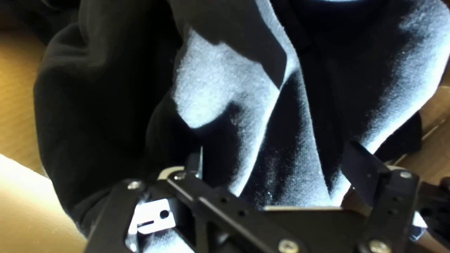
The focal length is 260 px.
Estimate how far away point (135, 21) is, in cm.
17.3
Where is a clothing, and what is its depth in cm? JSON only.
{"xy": [263, 80], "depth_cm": 15.3}
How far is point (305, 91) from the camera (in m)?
0.18
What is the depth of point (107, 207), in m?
0.10
